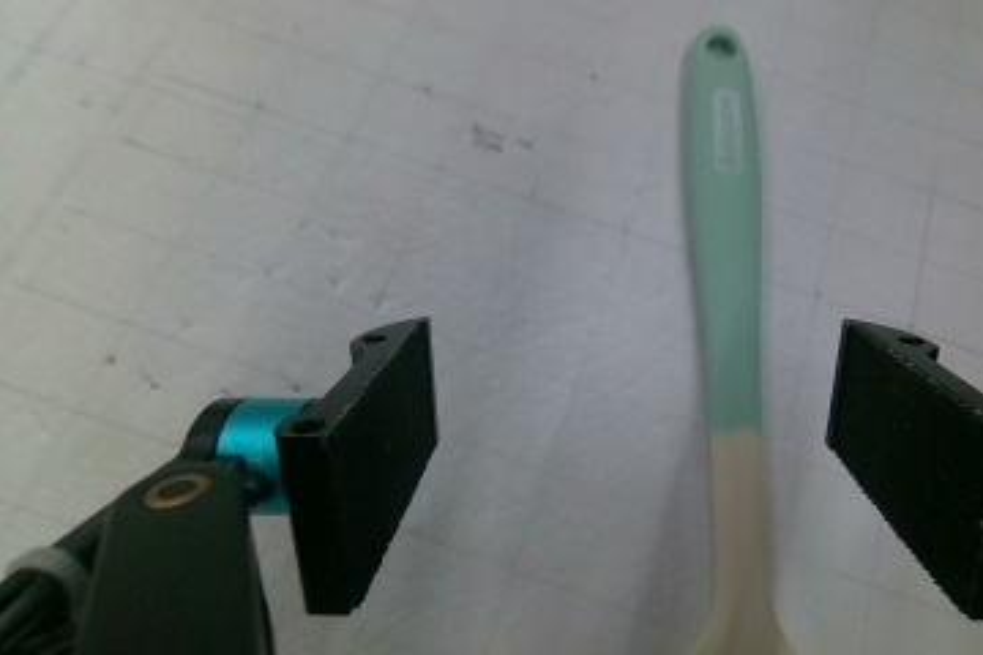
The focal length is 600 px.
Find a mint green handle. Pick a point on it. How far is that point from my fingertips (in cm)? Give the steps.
Where the fingertips would meet: pixel (626, 366), depth ~ 11.4 cm
Mint green handle: pixel (722, 159), depth ~ 14.6 cm
Forward = object depth - fingertip depth = 14.6 - 11.4 = 3.2 cm
Right of the fingertips ~ 2.6 cm
Down from the fingertips ~ -4.9 cm
Distance = sqrt(forward**2 + right**2 + down**2) = sqrt(3.2**2 + 2.6**2 + (-4.9)**2) = 6.4 cm
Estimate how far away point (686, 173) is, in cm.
14.7
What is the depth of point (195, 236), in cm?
13.4
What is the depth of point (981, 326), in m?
0.14
